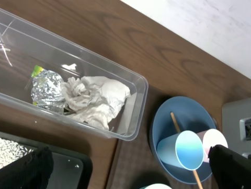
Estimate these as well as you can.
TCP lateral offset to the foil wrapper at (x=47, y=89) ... 6.1 in to the left
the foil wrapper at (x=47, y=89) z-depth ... 12.7 in
